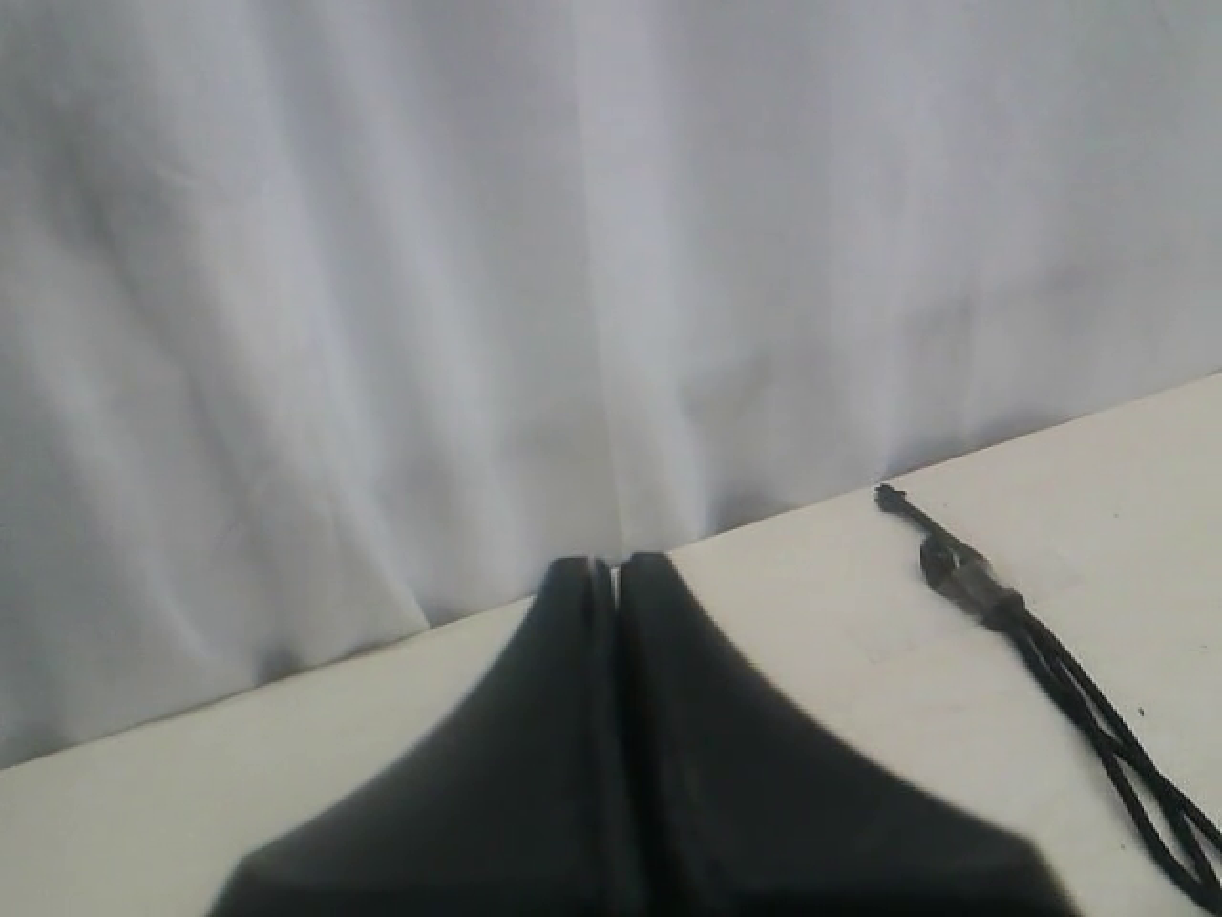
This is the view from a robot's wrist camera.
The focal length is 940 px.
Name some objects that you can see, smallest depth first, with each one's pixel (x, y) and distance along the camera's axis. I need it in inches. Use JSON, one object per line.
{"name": "white curtain", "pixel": [327, 327], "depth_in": 18.9}
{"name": "black cord", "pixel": [949, 566], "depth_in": 22.5}

